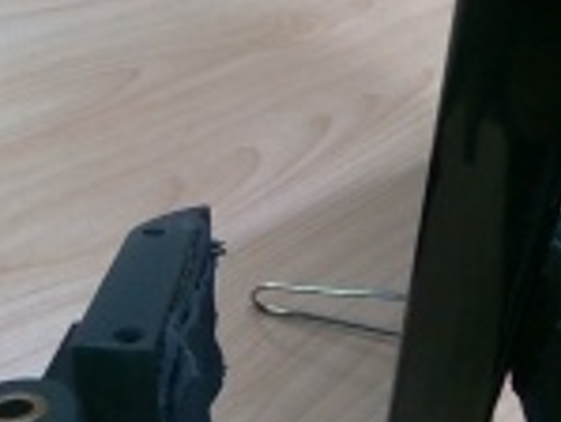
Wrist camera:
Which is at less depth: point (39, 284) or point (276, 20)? Point (39, 284).
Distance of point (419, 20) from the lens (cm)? 47.5 cm.
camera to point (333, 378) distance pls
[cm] 29.9 cm.
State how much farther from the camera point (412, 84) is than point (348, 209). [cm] 7.4 cm.
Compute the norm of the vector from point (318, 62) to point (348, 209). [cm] 9.7 cm.
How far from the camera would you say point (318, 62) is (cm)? 42.1 cm.
